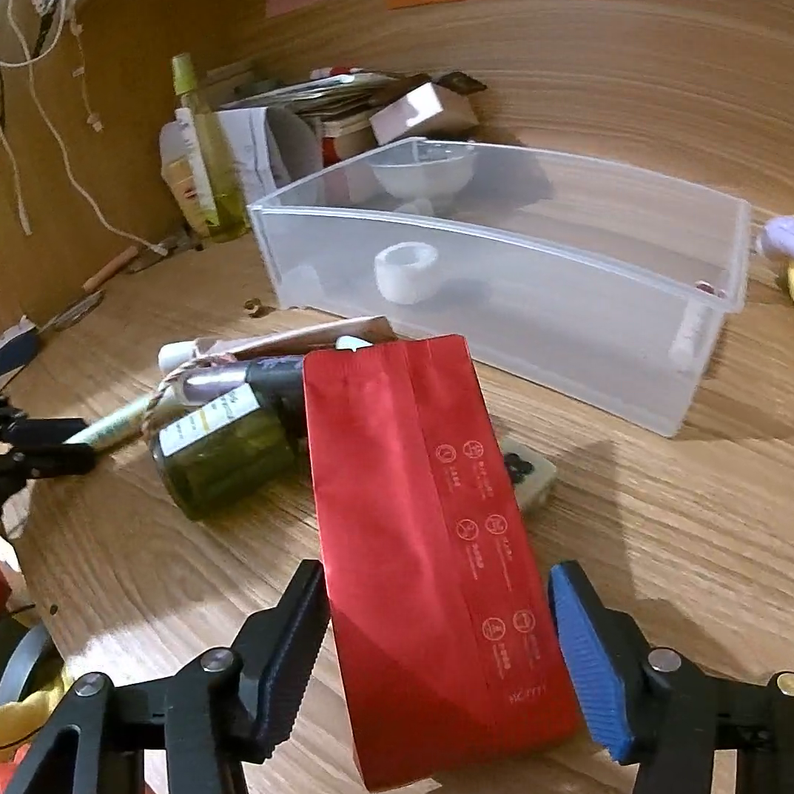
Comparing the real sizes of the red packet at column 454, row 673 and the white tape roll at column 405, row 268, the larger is the red packet.
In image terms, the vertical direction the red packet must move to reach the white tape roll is up.
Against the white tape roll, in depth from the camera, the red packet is closer.
